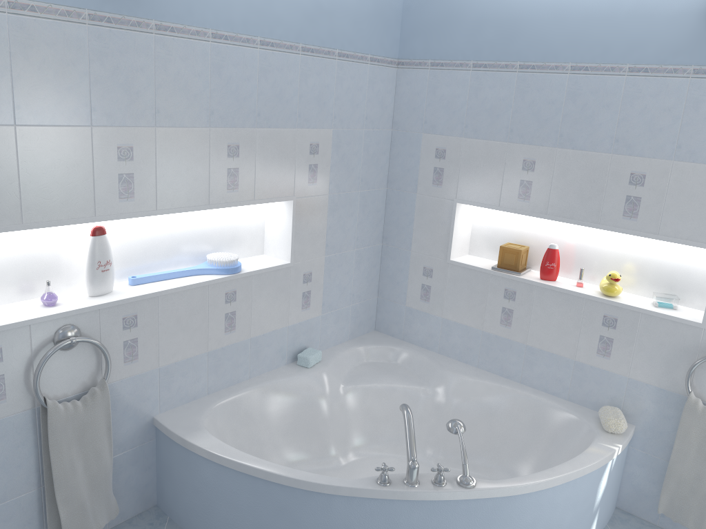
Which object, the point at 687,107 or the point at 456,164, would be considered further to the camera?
the point at 456,164

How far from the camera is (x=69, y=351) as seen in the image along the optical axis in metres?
2.26

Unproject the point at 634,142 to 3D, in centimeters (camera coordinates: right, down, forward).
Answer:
(122, -53, 266)

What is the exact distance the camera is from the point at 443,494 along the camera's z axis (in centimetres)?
227

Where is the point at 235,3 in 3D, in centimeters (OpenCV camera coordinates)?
(-48, -106, 248)

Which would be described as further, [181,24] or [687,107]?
[687,107]

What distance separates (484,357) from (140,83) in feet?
7.15

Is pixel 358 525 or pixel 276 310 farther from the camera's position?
pixel 276 310

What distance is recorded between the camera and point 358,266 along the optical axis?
3514 mm

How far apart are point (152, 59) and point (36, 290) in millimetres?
969

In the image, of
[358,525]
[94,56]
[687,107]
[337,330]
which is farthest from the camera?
[337,330]

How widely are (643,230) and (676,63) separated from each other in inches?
27.6

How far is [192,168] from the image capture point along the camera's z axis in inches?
98.3

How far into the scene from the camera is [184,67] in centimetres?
237

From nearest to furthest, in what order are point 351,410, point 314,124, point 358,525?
point 358,525
point 314,124
point 351,410

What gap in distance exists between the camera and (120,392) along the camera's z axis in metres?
2.47

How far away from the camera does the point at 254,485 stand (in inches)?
92.8

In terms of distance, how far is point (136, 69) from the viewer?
2.22 meters

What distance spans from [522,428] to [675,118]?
5.27 ft

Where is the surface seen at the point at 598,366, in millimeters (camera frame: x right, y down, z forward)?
(1172, 488, 2916)

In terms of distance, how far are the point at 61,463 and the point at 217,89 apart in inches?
61.5

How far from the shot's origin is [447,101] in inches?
126

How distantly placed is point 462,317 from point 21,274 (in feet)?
7.05
